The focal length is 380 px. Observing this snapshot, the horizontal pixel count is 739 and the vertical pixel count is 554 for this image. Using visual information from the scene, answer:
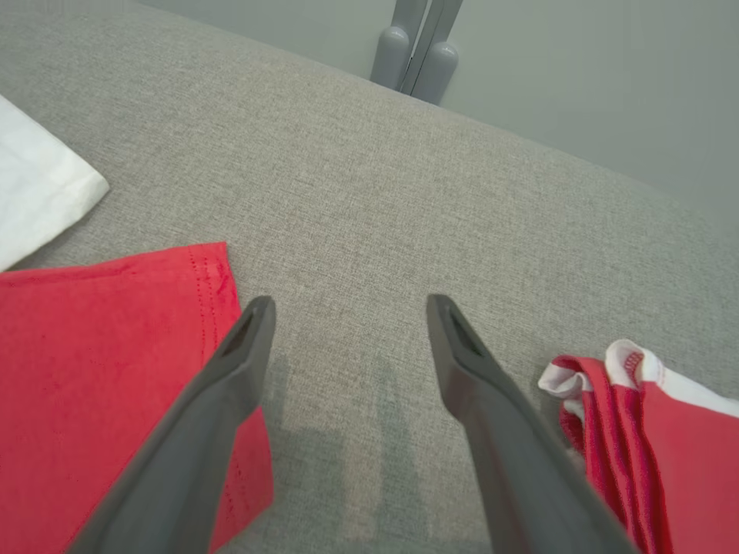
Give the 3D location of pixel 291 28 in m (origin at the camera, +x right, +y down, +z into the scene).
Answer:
(-0.108, -0.347, 0.513)

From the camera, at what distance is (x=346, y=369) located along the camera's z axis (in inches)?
6.71

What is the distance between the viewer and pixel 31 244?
0.486 ft

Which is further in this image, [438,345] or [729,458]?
[729,458]

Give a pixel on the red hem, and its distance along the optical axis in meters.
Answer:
(35, 369), 0.119 meters

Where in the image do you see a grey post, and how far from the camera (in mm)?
[417, 53], 510 mm

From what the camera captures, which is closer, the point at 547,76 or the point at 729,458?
the point at 729,458

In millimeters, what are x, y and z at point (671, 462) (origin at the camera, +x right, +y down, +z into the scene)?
(107, 66, 139)

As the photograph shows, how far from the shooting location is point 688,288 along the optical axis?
248mm

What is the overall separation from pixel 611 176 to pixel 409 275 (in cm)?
19.2

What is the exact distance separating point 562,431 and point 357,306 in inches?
4.28

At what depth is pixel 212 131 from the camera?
209 millimetres

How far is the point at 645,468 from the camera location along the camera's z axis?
138mm

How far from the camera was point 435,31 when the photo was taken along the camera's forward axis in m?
0.480

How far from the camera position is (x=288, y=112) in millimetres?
231

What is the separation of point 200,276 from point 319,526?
113 mm

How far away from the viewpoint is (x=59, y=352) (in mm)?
125

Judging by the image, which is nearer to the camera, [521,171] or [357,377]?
[357,377]

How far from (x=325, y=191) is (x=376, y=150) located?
48 mm
